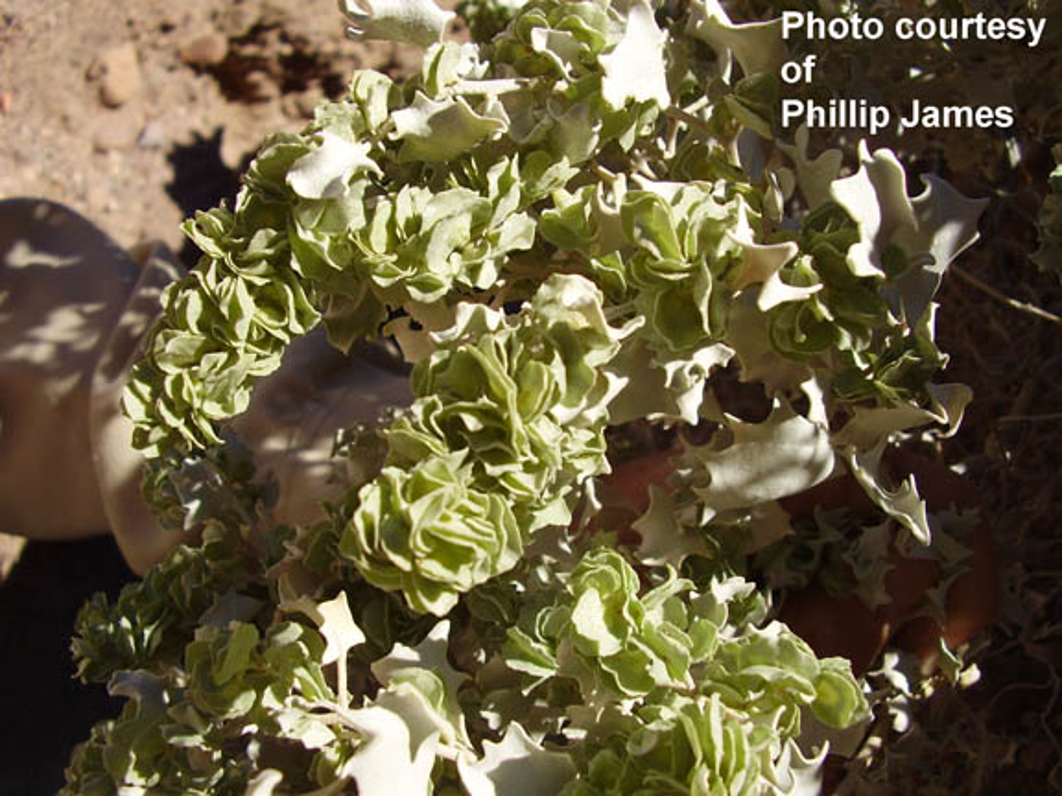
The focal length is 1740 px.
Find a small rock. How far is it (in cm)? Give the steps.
Pixel: (118, 74)
Edges: (115, 105), (120, 45)
Size in pixels = sqrt((120 - 115)^2 + (105 - 45)^2) = 60 px
Actual size: about 2.8 cm
Depth = focal length * actual size / size in pixels = 1740 * 2.8 / 60 = 81.2 cm
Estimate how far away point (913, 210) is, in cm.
49.0
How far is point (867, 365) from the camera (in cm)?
49.2
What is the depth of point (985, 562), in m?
0.565
